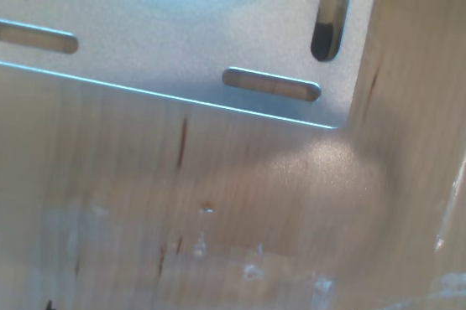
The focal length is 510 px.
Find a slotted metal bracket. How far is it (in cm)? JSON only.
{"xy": [173, 50], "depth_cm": 16.0}
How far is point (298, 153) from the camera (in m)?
0.171
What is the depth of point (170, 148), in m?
0.169
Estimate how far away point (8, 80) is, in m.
0.164
